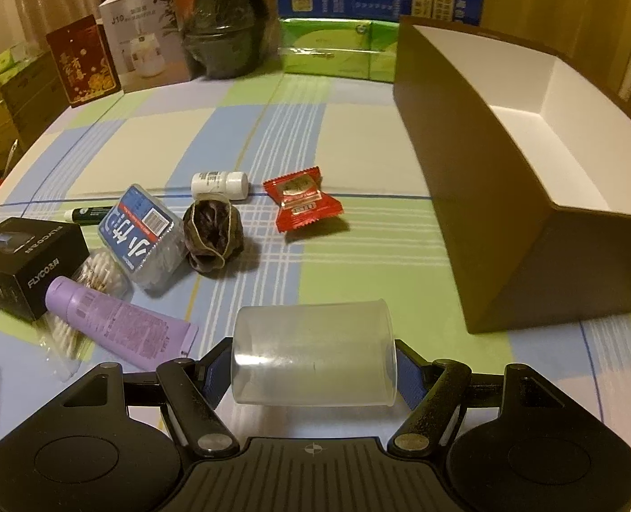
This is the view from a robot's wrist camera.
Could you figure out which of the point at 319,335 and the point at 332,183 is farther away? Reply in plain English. My answer is the point at 332,183.
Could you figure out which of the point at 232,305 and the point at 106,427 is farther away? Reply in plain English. My answer is the point at 232,305.
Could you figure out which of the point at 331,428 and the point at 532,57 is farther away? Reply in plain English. My answer is the point at 532,57.
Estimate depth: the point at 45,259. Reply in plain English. Around 19.4 centimetres.
